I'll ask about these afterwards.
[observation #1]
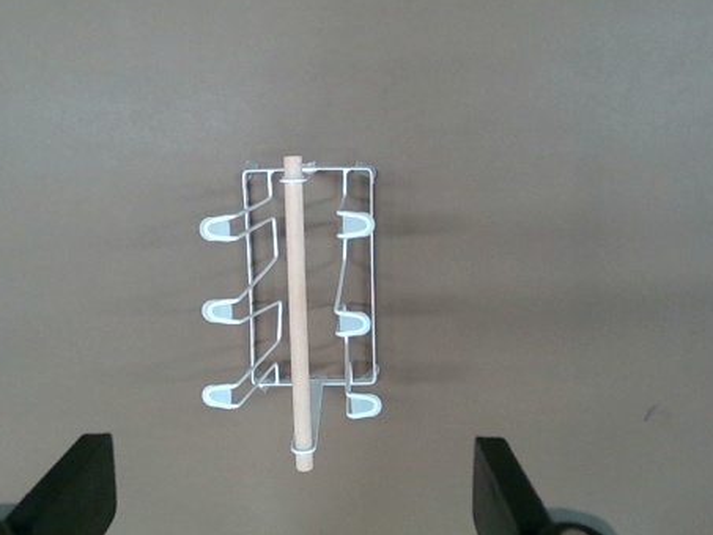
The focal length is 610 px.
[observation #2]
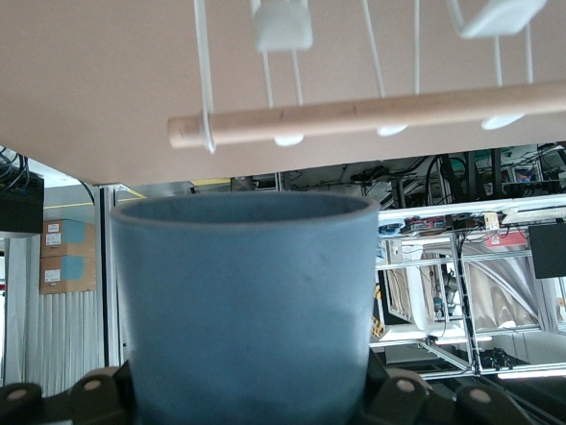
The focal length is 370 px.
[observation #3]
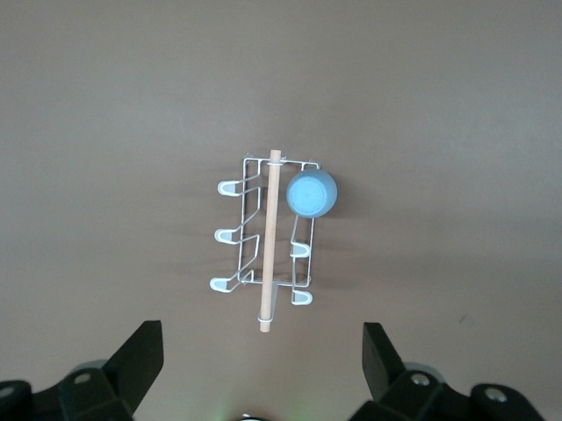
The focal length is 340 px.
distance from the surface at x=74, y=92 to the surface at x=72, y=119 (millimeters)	48
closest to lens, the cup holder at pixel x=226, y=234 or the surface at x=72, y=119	cup holder at pixel x=226, y=234
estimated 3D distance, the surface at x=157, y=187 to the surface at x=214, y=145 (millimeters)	133
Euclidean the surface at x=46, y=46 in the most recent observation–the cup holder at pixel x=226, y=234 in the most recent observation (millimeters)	488
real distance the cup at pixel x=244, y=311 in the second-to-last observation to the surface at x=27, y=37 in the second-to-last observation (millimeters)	400
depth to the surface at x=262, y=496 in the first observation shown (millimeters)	690
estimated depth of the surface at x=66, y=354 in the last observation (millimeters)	693
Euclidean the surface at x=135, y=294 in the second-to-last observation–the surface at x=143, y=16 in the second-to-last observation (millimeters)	328
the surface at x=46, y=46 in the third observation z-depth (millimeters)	598
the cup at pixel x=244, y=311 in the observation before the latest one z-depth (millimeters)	80
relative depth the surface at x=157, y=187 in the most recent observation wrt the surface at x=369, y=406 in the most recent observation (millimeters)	542
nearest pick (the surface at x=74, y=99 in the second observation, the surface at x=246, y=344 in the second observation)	surface at x=246, y=344 in the second observation
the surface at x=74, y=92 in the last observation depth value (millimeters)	608
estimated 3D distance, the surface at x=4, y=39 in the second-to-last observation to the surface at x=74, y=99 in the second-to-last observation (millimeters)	118
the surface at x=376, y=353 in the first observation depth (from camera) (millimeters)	659
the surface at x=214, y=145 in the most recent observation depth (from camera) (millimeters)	611
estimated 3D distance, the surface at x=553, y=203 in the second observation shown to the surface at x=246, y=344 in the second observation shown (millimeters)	2447
